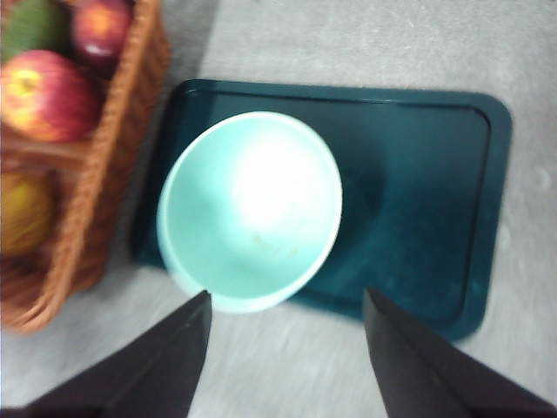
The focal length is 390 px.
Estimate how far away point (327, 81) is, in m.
0.304
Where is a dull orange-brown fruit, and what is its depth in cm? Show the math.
Location: (22, 210)
Edge pixels: (26, 252), (28, 174)
Size in the image = sqrt((28 - 26)^2 + (252 - 174)^2) = 78 px
True size ≈ 6.5 cm
Depth = focal length * true size / size in the image = 390 * 6.5 / 78 = 32.5 cm
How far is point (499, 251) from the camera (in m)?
0.244
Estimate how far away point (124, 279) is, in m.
0.327
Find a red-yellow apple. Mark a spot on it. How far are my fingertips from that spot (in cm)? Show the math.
Where the fingertips would meet: pixel (288, 302), depth ≈ 12.3 cm
Red-yellow apple: pixel (43, 97), depth ≈ 29.7 cm
Forward = object depth - fingertip depth = 29.7 - 12.3 = 17.4 cm
Right of the fingertips ≈ -18.3 cm
Down from the fingertips ≈ -11.3 cm
Distance = sqrt(forward^2 + right^2 + down^2) = sqrt(17.4^2 + (-18.3)^2 + (-11.3)^2) = 27.7 cm
